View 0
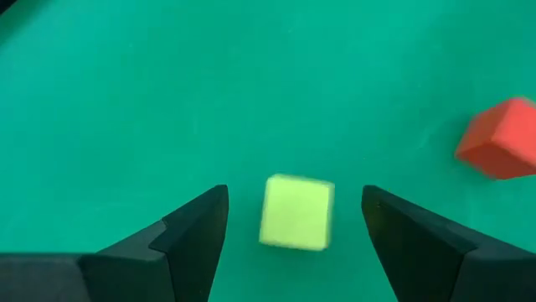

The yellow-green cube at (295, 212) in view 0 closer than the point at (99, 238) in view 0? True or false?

true

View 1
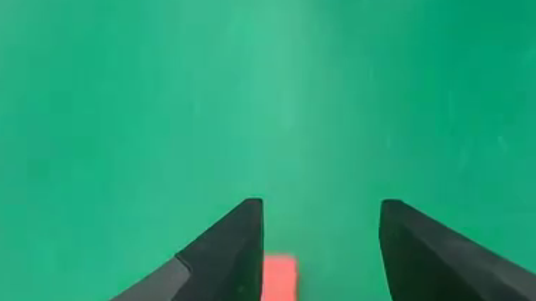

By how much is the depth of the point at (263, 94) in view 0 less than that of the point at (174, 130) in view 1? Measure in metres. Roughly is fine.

0.16

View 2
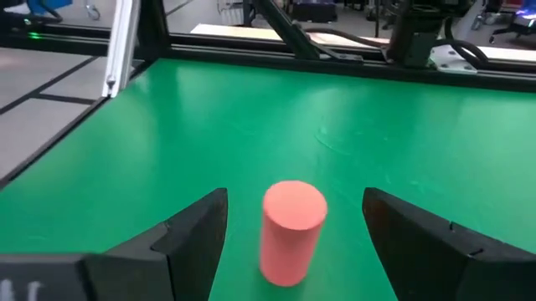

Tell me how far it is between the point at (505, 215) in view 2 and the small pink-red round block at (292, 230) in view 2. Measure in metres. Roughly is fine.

0.18

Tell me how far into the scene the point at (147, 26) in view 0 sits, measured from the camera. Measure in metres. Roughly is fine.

0.18

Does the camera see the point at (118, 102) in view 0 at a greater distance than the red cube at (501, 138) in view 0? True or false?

true

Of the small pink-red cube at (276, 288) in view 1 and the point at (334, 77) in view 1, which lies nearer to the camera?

small pink-red cube at (276, 288) in view 1

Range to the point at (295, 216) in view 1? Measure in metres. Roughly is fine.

0.30

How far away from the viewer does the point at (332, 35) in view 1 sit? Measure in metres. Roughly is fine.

0.35

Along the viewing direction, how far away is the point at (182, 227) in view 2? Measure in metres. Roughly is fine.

0.07

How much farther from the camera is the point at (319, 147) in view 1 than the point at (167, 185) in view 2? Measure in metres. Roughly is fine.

0.11

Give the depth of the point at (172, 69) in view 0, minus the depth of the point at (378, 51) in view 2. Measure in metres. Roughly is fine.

-0.20

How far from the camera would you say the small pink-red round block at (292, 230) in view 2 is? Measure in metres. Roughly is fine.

0.11

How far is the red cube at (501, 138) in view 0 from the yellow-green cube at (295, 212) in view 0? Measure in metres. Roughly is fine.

0.11

